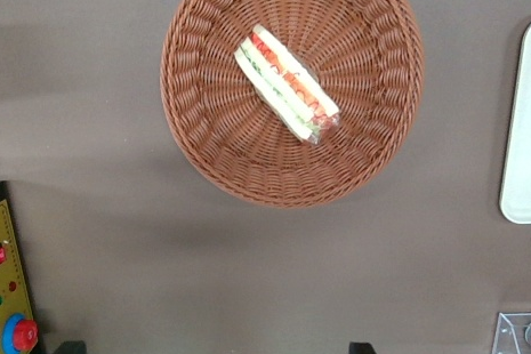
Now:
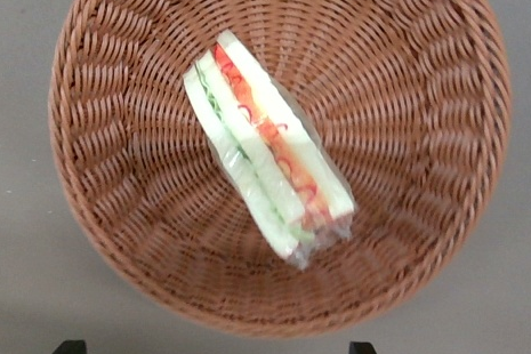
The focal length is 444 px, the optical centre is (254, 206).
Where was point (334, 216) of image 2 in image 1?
[329, 116]
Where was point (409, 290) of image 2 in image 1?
[379, 167]
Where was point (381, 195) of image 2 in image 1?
[358, 114]
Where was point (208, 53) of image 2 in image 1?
[247, 38]
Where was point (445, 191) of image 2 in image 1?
[394, 105]
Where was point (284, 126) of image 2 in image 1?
[298, 73]
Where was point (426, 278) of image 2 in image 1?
[388, 158]
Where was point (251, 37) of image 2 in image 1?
[271, 26]
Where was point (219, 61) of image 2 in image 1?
[255, 42]
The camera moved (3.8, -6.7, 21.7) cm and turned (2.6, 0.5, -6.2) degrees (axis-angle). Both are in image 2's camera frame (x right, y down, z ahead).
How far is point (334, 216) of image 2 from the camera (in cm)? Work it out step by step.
Match in image 1: (329, 116)
Lens distortion: small
Corrected for the turn = (329, 116) rotated by (-2.6, -0.5, 6.2) degrees = (333, 145)
Parallax in y = 145 - 216 = -71 px
Pixels from centre = 145 - 206 = -61 px
Depth = (focal length * move down - pixels from centre * move ahead) / parallax = (444 * (-6.7) - (-61) * 21.7) / (-71) = (-2974.8 - (-1323.7)) / (-71) = -1651.1 / (-71) = 23.3 cm
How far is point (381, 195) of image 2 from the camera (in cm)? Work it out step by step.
Match in image 1: (358, 114)
Lens distortion: small
Corrected for the turn = (358, 114) rotated by (-2.6, -0.5, 6.2) degrees = (361, 146)
Parallax in y = 146 - 195 = -49 px
Pixels from centre = 146 - 206 = -60 px
Depth = (focal length * move down - pixels from centre * move ahead) / parallax = (444 * (-6.7) - (-60) * 21.7) / (-49) = (-2974.8 - (-1302)) / (-49) = -1672.8 / (-49) = 34.1 cm
